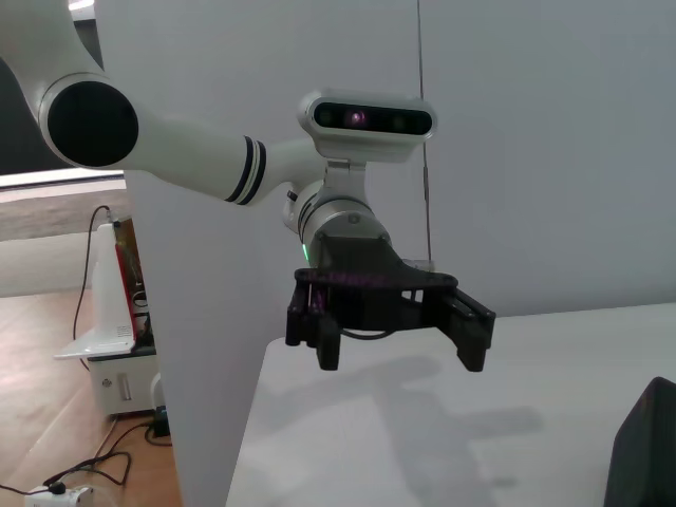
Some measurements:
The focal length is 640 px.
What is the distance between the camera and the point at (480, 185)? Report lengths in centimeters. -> about 83.2 centimeters
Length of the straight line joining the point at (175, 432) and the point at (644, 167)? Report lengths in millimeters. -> about 742 millimeters
